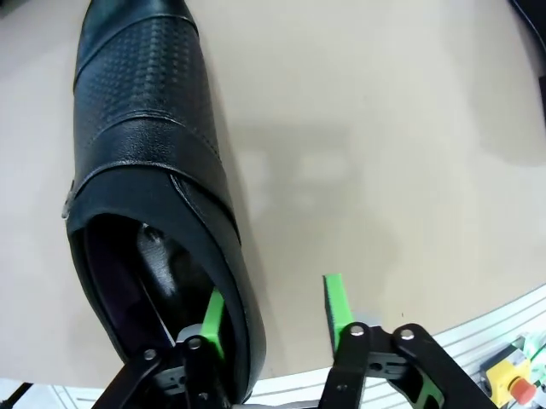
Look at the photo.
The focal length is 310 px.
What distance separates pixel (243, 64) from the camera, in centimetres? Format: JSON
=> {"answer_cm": 17}
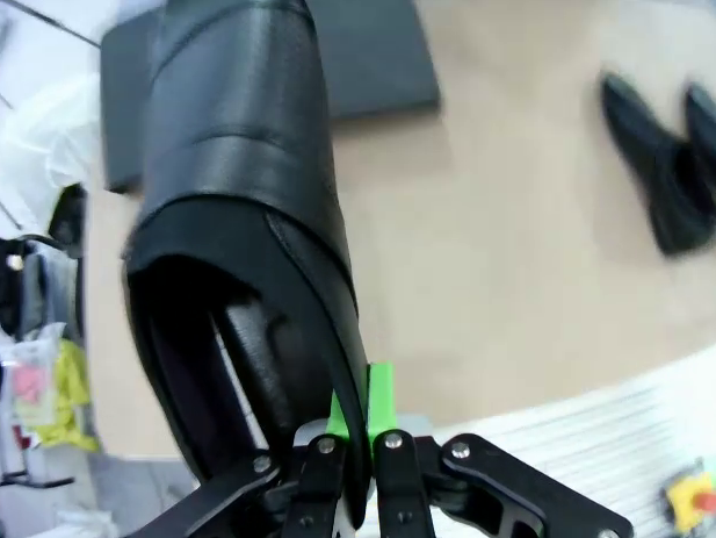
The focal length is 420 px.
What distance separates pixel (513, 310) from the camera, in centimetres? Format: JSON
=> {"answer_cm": 45}
